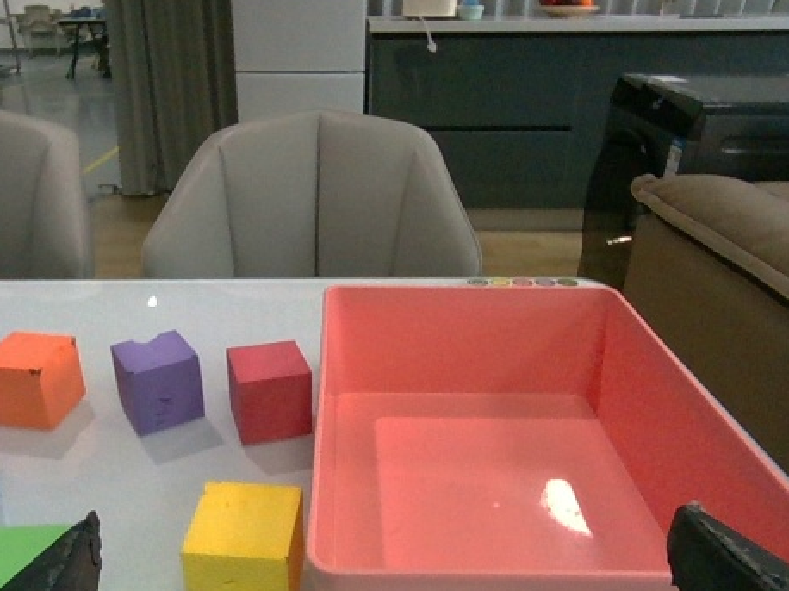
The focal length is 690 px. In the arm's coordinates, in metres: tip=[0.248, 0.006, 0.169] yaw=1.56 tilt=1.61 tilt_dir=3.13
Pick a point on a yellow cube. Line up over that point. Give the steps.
Yellow cube: pixel (243, 540)
Going straight down, the gripper lands: below the picture
Error right in the picture ≈ -0.046 m
Error up in the picture ≈ 0.216 m
Picture right, in the arm's axes = (cos(yaw), sin(yaw)) = (cos(1.56), sin(1.56)) = (0.011, 1.000)
Picture up, in the arm's axes = (-sin(yaw), cos(yaw)) = (-1.000, 0.011)
Move = error right × picture right + error up × picture up = -0.046 × (0.011, 1.000) + 0.216 × (-1.000, 0.011) = (-0.217, -0.044) m
New position = tip + move = (0.248, 0.006) + (-0.217, -0.044) = (0.031, -0.038) m
Distance to move = √((-0.217)² + (-0.044)²) = 0.221 m
Lined up before the move (within 0.02 m)? 0.221 ≥ 0.02, so no
